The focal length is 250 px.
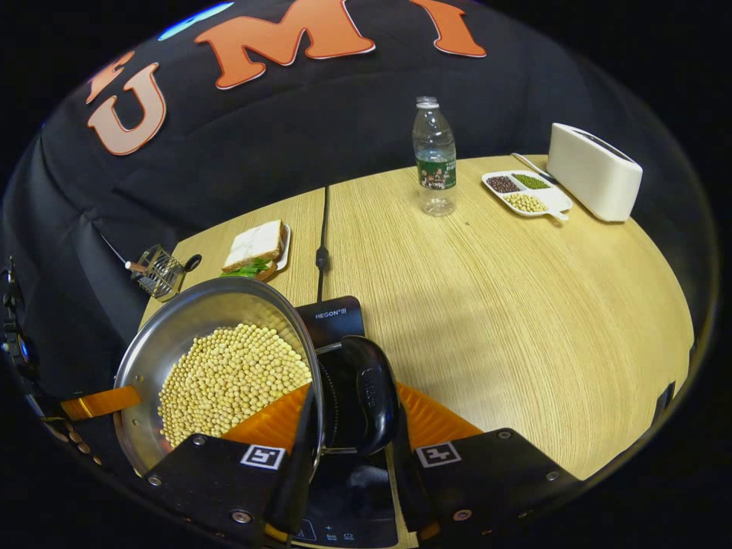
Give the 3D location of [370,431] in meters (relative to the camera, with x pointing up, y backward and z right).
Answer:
(-0.085, -0.096, 0.004)

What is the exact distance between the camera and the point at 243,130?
391 mm

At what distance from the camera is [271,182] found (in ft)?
1.70

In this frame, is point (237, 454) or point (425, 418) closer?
point (237, 454)

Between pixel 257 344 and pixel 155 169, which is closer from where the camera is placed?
pixel 257 344

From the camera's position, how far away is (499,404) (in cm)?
14.8

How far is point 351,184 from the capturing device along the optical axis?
44.6cm

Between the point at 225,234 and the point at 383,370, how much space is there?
1.506 ft

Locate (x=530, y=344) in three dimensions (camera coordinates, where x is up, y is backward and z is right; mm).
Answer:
(-68, -175, 148)

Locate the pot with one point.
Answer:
[146,378]

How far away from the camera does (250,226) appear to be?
431 millimetres

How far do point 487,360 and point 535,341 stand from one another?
2.05 inches

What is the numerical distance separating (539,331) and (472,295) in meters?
0.08

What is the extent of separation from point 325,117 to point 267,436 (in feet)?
1.85

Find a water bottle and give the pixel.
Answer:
[435,156]

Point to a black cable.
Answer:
(322, 250)

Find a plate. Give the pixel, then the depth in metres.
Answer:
[286, 247], 0.342 metres

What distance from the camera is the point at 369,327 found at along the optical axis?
23.0cm

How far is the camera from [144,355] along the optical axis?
0.587ft

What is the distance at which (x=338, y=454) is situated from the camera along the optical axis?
88 mm

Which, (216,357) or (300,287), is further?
(300,287)

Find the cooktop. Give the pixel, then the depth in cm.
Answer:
(334,314), 22.4 cm

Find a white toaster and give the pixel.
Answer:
(593, 171)
